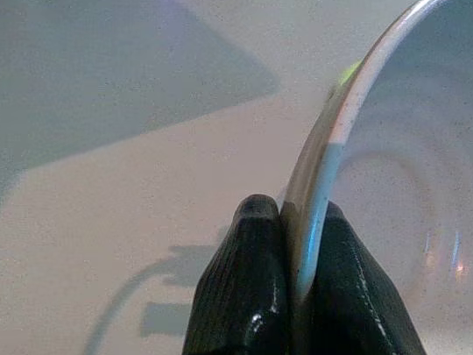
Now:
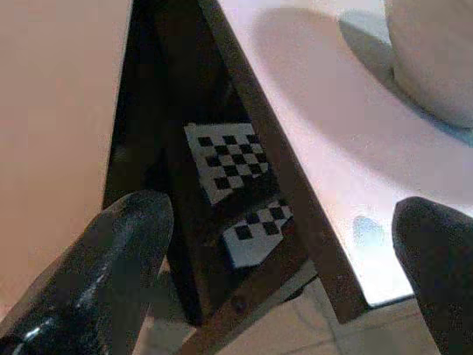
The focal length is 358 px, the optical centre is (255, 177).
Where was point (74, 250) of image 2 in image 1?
on the gripper
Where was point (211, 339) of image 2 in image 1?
out of view
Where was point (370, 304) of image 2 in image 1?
out of view
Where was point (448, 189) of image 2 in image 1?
out of view
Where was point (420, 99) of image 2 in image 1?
out of view
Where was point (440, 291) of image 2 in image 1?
on the gripper
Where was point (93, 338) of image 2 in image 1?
on the gripper
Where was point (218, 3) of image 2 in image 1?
out of view
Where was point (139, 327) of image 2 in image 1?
on the gripper
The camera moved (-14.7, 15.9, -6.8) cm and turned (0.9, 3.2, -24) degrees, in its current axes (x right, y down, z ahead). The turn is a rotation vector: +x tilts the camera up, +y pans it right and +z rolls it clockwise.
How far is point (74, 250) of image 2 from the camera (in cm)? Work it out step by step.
Match in image 1: it moves with the camera, so can't triangulate
Depth by eye ≈ 6.8 cm
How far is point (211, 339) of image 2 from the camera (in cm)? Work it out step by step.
Match in image 1: out of view, so can't triangulate
Depth by eye ≈ 35.7 cm
